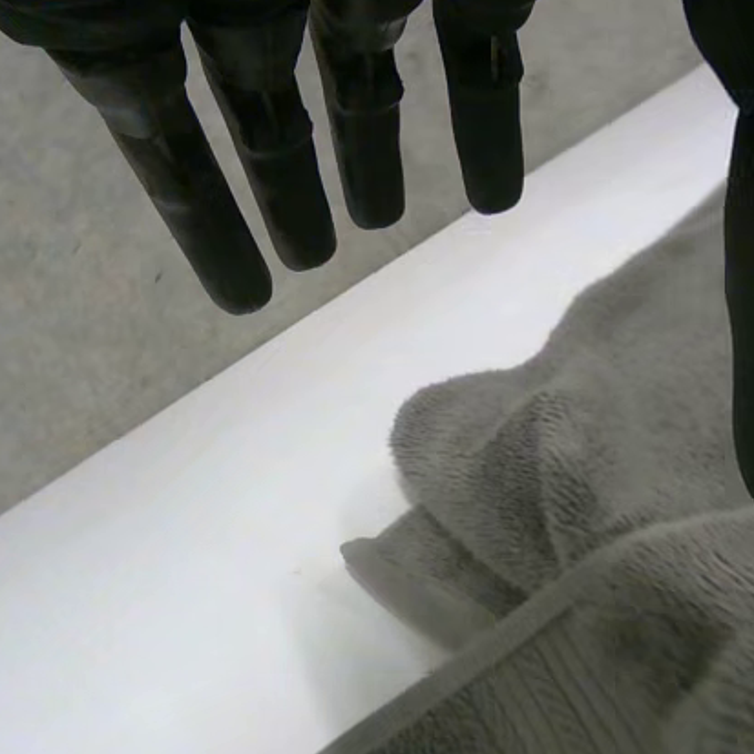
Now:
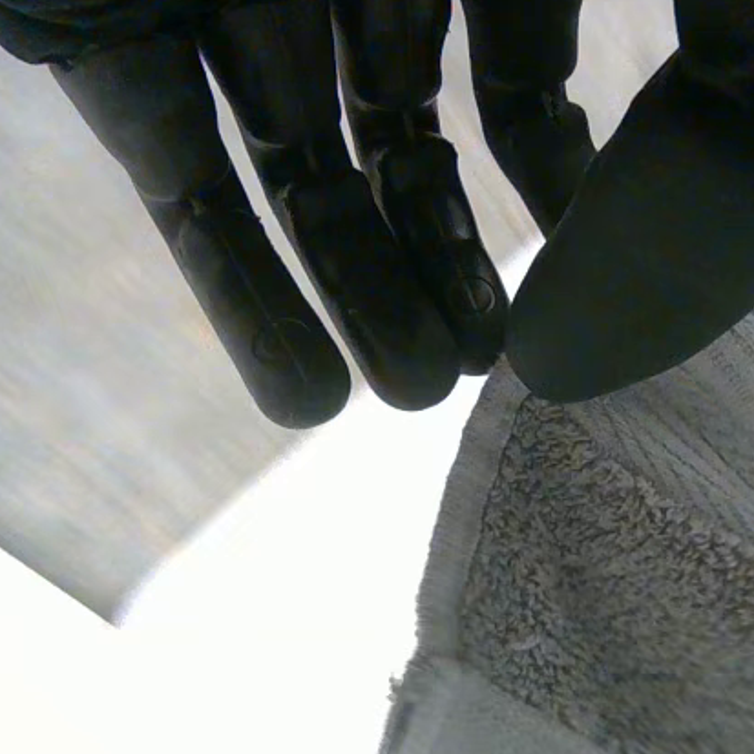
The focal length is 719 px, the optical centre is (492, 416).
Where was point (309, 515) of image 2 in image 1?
[101, 508]
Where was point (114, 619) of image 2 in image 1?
out of view
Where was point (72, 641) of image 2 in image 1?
out of view
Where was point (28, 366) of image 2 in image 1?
out of view
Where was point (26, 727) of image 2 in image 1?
out of view
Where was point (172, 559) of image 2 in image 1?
out of view
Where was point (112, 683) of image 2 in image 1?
out of view
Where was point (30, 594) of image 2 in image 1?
out of view
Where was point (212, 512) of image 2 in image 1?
[5, 501]
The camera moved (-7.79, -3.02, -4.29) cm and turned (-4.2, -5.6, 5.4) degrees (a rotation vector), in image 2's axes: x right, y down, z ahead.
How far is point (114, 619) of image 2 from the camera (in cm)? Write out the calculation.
In image 1: out of view, so can't triangulate
Depth by eye: about 66.5 cm
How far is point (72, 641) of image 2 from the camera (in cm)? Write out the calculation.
In image 1: out of view, so can't triangulate
Depth by eye: about 59.7 cm
